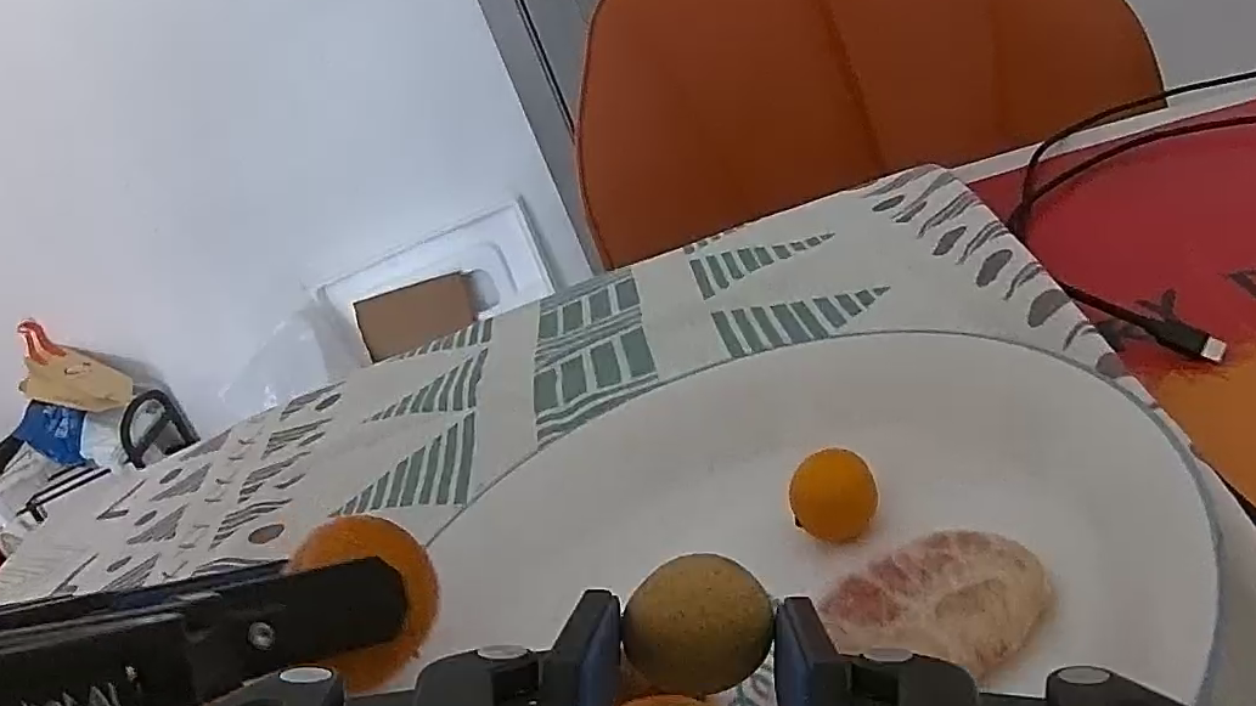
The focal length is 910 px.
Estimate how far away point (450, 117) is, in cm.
159.4
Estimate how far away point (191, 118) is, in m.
1.531
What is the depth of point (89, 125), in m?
1.502
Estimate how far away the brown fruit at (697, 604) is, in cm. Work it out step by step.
True span ~ 2.1 cm
Opposite edges: (697, 554), (697, 695)
Span in the image = 695 - 554 = 141 px
Distance from the camera = focal length * true span / span in the image = 910 * 2.1 / 141 = 13.6 cm
